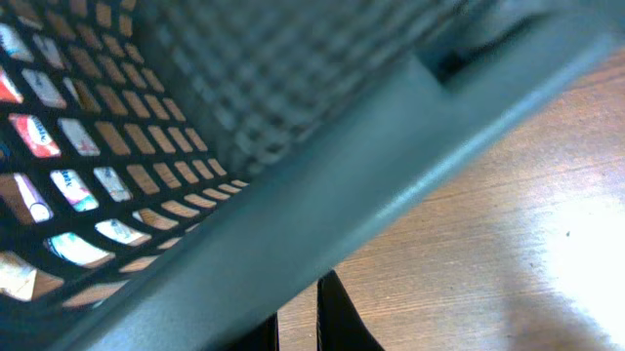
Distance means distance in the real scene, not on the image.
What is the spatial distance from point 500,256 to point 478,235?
2.9 centimetres

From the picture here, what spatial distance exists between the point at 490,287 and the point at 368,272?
0.380 feet

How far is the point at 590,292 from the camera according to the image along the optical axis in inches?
11.31

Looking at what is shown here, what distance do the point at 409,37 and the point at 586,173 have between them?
20.2cm

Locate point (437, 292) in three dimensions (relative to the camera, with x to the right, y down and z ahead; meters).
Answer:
(0.121, 0.115, 0.309)

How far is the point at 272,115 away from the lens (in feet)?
1.00

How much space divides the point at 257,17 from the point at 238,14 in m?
0.02

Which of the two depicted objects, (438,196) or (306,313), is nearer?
(438,196)

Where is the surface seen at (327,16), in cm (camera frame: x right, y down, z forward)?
(1.4, -14.7, 29.0)

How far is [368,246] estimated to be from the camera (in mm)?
317

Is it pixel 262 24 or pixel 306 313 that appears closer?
pixel 262 24

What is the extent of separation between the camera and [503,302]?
0.30 metres

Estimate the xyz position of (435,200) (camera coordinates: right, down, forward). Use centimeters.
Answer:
(11.8, 2.3, 30.5)

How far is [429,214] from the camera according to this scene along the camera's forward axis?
1.007 feet

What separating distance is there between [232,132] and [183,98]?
63mm

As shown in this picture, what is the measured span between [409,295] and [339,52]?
245 millimetres

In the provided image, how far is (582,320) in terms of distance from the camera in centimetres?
28.9

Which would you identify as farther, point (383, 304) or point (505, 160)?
point (383, 304)

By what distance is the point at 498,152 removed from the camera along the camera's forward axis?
29.5 centimetres

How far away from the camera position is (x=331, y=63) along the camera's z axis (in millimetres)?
293

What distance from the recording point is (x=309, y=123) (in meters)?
0.30
